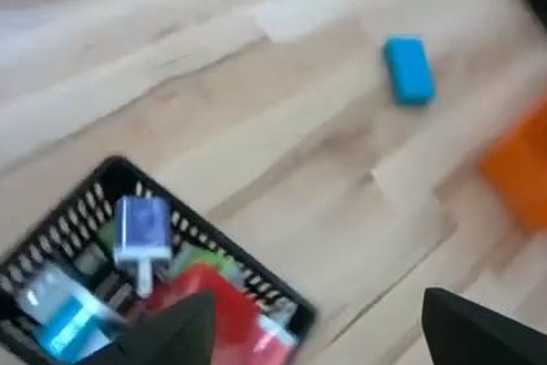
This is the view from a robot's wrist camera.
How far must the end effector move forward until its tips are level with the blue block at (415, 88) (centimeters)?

30 cm from the fingertips.

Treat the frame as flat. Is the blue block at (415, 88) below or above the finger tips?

The blue block at (415, 88) appears above the finger tips in the frame.

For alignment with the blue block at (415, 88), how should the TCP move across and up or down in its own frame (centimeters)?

Adjust 11 cm right and 5 cm up.

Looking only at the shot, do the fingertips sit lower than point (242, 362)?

No.

